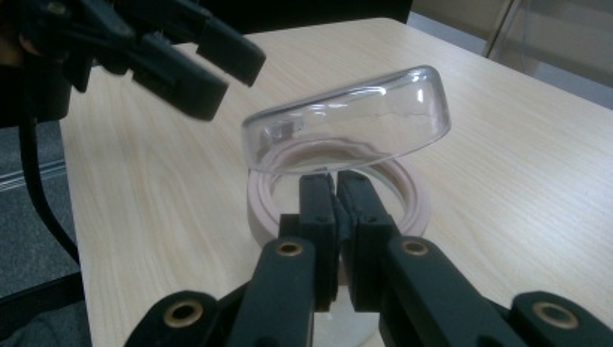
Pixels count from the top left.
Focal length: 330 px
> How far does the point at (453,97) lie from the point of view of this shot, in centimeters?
About 41.7 centimeters.
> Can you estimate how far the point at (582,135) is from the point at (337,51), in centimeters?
Roughly 33.4 centimeters.
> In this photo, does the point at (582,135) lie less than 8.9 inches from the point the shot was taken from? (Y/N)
N
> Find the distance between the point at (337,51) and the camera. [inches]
It's 20.1 inches away.
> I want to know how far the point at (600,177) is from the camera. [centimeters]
I'd estimate 31.2 centimeters.
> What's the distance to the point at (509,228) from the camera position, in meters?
About 0.254 meters from the camera.
